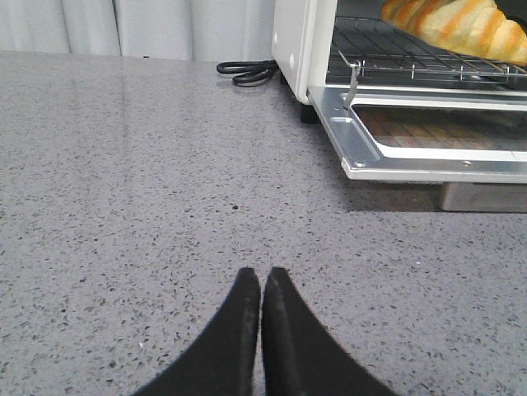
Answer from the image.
- Along the gripper's pointing direction, would the bread at (473,28) lie beyond a 0.1 m advance?
a) Yes
b) No
- a
- As viewed from the wrist camera, by how much is the bread at (473,28) above or below the gripper's line?
a) down 0.071 m
b) up 0.071 m
- b
- Relative to where the hand is now, is the bread at (473,28) left or right?
a) right
b) left
- a
